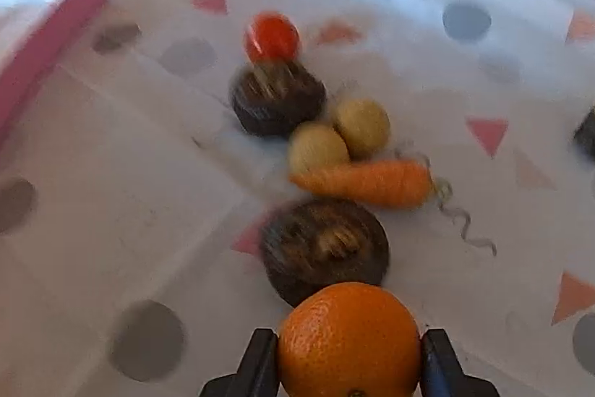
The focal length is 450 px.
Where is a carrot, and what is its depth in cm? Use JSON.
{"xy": [395, 182], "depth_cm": 17.9}
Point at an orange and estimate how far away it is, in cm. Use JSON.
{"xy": [351, 335], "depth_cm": 11.0}
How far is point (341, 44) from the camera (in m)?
0.242
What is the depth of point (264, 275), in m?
0.173
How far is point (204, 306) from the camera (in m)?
0.164
